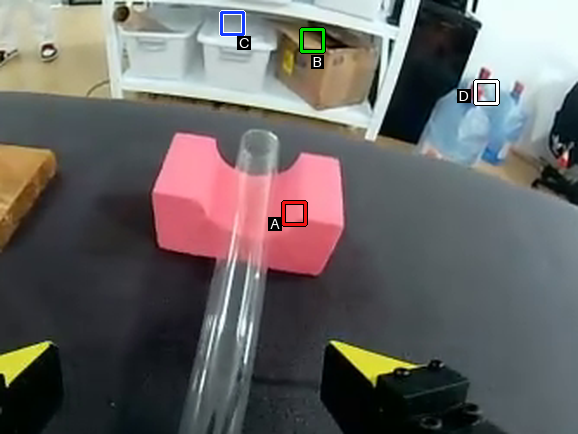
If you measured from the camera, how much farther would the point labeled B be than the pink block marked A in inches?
It's 44.8 inches farther away.
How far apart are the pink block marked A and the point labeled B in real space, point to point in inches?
Somewhere around 52.1 inches.
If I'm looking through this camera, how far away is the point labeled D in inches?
That's 62.0 inches.
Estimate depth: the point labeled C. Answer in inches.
54.7 inches or so.
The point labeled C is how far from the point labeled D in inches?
Estimated: 49.8 inches.
